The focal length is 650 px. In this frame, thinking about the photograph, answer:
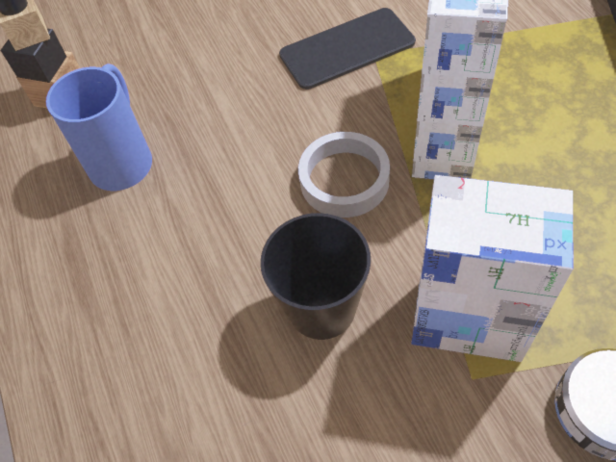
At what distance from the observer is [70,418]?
1.911 ft

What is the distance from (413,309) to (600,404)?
0.175 m

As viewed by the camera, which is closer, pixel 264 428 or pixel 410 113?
pixel 264 428

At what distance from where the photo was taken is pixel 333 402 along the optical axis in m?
0.571

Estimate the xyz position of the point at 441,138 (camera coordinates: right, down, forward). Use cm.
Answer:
(12.9, -9.0, 63.1)

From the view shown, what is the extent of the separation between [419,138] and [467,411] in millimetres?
258

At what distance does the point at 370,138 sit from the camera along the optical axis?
0.694 m

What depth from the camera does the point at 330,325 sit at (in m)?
0.564

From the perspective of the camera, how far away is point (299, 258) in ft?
1.972

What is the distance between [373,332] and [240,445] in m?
0.155

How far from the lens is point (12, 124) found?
77.8cm

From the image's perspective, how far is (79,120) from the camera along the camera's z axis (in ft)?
2.031

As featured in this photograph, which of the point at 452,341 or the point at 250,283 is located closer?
the point at 452,341

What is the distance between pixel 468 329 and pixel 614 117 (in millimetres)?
334

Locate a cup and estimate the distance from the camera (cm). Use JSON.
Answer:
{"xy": [317, 272], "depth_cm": 62.5}

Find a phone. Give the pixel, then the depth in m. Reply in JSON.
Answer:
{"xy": [346, 47], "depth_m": 0.792}

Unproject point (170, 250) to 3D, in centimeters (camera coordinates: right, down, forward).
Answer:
(-14.0, 2.0, 66.7)

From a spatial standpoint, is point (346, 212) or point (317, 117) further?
point (317, 117)

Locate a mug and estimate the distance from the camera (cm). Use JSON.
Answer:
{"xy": [105, 133], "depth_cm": 64.0}

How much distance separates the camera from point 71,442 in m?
0.571
